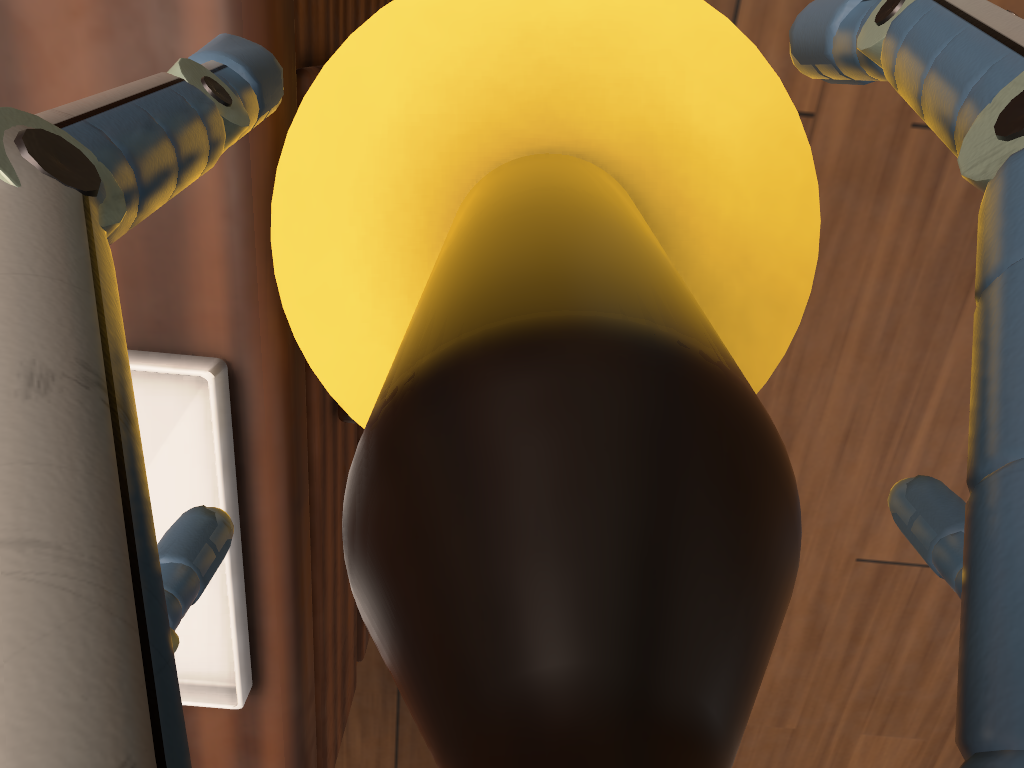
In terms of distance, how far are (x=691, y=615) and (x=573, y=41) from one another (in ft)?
0.695

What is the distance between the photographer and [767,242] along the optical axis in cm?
26.6

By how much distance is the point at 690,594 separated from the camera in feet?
0.256

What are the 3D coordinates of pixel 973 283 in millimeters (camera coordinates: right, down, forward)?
(715, -156, 1143)

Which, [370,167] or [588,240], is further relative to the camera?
[370,167]

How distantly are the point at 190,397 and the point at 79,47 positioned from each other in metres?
0.129

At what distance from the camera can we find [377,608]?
0.094 meters

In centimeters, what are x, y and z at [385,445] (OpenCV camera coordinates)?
(-1.7, 0.8, 9.9)

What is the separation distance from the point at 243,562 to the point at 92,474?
1.023 feet

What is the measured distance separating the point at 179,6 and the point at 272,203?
6.7 centimetres

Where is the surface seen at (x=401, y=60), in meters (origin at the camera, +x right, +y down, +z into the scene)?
(-0.036, -0.107, 0.243)

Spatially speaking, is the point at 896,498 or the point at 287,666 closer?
the point at 896,498

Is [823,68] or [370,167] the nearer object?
[823,68]

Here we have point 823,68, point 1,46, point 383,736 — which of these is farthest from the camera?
point 383,736

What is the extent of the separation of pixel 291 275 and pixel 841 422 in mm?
1171

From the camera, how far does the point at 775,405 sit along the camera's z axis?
1.239m

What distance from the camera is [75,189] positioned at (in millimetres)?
66

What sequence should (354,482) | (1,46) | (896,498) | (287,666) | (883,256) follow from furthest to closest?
(883,256) → (287,666) → (1,46) → (896,498) → (354,482)

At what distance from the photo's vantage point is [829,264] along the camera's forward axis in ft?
3.726

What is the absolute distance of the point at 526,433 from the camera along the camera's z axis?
88mm

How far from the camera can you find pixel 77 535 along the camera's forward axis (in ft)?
0.150

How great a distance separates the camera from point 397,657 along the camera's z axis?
0.290 feet

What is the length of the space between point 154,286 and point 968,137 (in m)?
0.278
